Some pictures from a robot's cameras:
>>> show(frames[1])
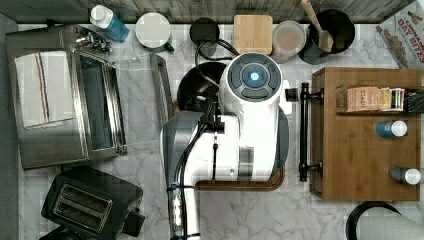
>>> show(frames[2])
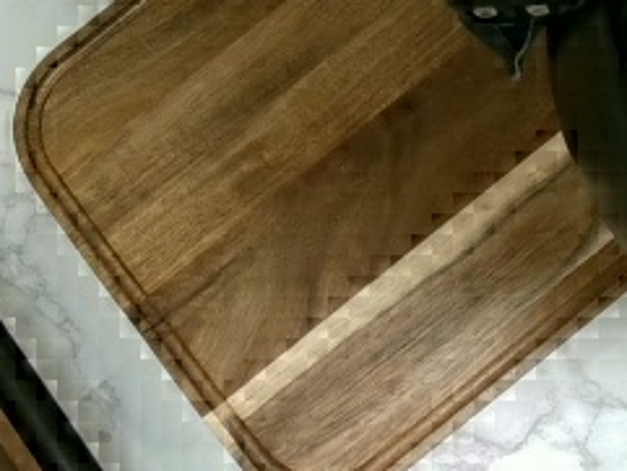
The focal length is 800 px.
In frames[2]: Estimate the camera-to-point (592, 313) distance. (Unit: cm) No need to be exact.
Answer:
approx. 43 cm
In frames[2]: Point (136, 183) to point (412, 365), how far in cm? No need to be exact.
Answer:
approx. 19 cm
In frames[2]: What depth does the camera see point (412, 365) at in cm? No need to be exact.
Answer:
approx. 44 cm
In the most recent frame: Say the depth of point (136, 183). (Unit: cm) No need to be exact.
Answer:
approx. 47 cm
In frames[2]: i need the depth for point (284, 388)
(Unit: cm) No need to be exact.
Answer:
approx. 45 cm
